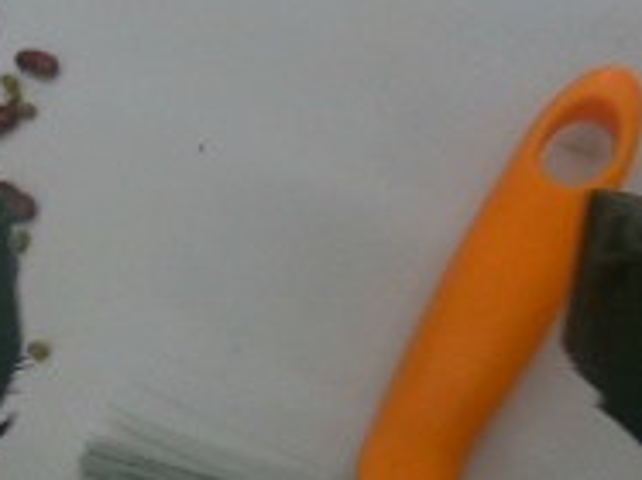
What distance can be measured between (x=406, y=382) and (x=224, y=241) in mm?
59

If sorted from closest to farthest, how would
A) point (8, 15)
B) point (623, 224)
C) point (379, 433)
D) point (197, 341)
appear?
point (623, 224) → point (379, 433) → point (197, 341) → point (8, 15)

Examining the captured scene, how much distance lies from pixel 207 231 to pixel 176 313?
0.023 metres

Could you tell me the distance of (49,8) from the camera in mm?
226

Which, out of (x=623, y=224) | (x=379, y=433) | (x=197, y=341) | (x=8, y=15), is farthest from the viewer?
(x=8, y=15)

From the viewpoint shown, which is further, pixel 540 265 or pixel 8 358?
pixel 540 265

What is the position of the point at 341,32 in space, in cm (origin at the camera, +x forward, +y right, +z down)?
(21.3, 0.5, -5.9)

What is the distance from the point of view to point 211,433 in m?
0.166

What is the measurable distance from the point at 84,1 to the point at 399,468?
0.169m

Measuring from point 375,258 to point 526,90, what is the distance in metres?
0.062

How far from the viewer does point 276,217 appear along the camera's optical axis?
0.618 feet

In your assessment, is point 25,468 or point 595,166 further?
point 595,166

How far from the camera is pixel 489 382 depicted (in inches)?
6.06

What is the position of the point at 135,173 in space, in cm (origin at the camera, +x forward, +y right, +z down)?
(19.7, -5.0, -1.8)

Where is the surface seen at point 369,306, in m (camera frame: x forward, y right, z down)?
(0.177, 0.011, 0.016)

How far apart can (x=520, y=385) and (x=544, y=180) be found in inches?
1.78

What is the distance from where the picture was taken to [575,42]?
205 millimetres

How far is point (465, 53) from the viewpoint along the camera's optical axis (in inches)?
8.14

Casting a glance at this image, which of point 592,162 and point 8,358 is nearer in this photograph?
point 8,358

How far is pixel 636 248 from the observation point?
0.284 feet

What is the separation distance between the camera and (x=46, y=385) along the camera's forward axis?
0.566ft

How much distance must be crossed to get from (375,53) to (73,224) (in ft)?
0.311

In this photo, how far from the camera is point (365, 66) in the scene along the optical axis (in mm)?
207
